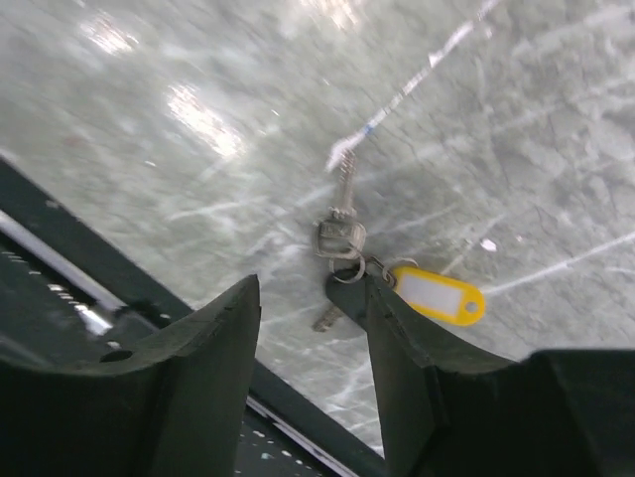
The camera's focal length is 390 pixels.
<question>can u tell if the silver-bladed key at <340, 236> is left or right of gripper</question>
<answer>Right.</answer>
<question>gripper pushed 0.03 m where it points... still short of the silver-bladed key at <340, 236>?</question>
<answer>Yes.</answer>
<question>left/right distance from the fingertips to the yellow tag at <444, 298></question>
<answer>Right 0.064 m.</answer>
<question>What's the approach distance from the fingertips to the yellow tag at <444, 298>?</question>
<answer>0.020 m.</answer>
